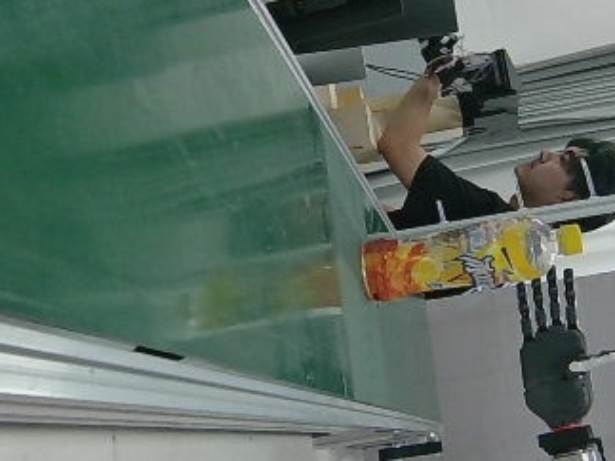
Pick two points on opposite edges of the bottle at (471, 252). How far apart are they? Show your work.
True span ≈ 7.7 cm
Endpoints: (466, 221), (478, 289)
Apparent span = sqrt((478 - 466)^2 + (289 - 221)^2) = 69 px
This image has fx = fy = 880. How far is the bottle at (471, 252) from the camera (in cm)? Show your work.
Distance = focal length * true span / apparent span = 880 * 7.7 / 69 = 98.2 cm
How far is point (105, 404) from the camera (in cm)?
27.4
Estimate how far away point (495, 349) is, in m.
1.824
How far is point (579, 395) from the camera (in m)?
1.449
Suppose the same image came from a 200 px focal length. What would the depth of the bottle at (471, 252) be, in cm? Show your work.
Distance = focal length * true span / apparent span = 200 * 7.7 / 69 = 22.3 cm
